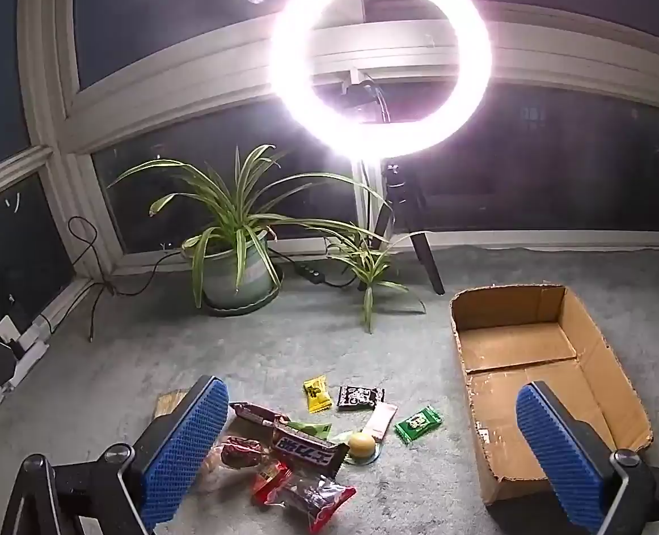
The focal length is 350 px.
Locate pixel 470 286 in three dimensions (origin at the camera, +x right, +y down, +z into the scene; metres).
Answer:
(0.226, 0.030, 0.529)

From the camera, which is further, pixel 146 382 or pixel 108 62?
pixel 108 62

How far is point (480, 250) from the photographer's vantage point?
611mm

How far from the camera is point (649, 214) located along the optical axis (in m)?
0.521

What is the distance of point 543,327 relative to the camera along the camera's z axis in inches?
16.07

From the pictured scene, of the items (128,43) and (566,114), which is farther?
(128,43)

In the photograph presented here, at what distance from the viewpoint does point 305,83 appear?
402 millimetres

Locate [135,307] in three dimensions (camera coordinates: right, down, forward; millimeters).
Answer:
(-405, 77, 642)

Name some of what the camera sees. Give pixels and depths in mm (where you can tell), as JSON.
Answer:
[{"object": "dark chocolate bar", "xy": [305, 451], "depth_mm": 298}, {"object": "black packet", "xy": [360, 397], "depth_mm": 375}, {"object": "bright ring light", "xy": [382, 57]}, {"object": "green packet", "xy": [417, 424], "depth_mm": 334}, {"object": "yellow sachet", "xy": [317, 395], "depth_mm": 389}, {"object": "empty open cardboard box", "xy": [544, 377]}]

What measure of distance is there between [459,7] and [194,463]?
440 millimetres

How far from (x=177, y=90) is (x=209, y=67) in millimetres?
79

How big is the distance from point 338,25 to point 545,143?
0.415m

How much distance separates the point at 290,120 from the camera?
59.2 centimetres

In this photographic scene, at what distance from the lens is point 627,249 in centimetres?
53.1

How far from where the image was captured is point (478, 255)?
23.63 inches

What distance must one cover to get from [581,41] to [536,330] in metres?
0.471

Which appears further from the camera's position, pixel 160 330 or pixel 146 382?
pixel 160 330

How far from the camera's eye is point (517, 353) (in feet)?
1.251
